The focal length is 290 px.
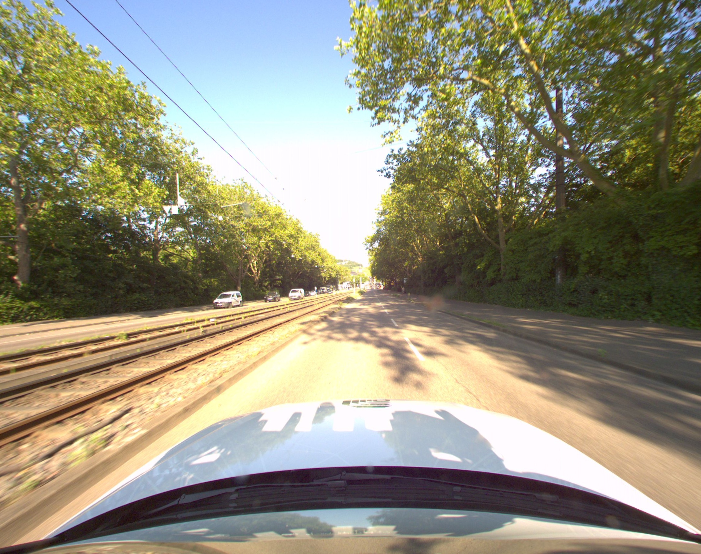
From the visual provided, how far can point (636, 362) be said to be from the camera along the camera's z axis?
201 inches

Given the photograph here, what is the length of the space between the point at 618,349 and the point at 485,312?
31.8 ft

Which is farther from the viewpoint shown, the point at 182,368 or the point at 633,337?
the point at 633,337

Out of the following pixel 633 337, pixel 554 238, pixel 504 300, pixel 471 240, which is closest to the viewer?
pixel 633 337

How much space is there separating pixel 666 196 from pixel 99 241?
32.2 meters

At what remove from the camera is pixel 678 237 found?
822 centimetres

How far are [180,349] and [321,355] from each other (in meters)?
3.97

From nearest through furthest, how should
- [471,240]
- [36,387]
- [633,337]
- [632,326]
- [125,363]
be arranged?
[36,387] → [125,363] → [633,337] → [632,326] → [471,240]

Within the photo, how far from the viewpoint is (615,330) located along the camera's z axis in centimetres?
825

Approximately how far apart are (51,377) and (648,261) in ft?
51.2

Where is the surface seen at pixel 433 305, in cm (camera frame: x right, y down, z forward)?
(718, 242, 2481)

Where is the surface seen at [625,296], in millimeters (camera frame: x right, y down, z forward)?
(9712, 688, 9946)

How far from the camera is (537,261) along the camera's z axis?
15.8 m

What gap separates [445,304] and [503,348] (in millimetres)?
18449

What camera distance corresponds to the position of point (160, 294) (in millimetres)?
30526

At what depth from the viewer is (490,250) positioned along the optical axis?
21513 millimetres

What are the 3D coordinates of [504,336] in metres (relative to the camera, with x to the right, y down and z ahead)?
(4.96, 1.90, 9.15)

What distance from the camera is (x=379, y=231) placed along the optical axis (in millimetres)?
51853

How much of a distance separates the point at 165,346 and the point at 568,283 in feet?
52.3

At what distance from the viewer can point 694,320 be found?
25.7 feet

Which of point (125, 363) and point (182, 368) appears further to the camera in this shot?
point (125, 363)

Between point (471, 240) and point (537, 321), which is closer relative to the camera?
point (537, 321)

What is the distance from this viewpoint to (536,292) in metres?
15.6
